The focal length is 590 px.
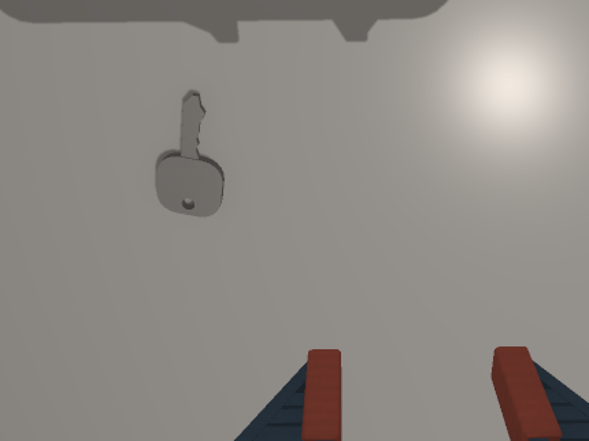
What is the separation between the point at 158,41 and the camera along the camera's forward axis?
15.9 cm

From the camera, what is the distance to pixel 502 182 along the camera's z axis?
0.170 meters

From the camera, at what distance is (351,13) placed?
0.490 ft

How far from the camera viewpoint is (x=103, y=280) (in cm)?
20.7

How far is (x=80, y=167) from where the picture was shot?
0.601ft

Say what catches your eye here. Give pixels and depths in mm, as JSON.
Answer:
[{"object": "key", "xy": [191, 170], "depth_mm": 176}]

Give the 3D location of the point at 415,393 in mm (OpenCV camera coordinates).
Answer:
(46, 66, 221)

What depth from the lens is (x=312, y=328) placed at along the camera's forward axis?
0.208 metres

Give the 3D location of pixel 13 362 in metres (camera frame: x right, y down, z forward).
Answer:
(-0.108, 0.055, 0.234)

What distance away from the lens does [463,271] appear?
0.619 feet

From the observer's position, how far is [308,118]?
16.6 centimetres
